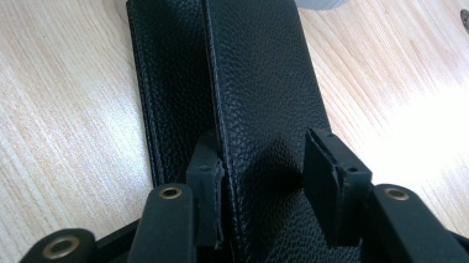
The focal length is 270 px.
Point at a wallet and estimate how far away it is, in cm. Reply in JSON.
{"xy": [226, 70], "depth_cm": 9.0}
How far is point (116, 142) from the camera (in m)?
0.11
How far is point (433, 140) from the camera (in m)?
0.22
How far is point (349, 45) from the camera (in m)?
0.21
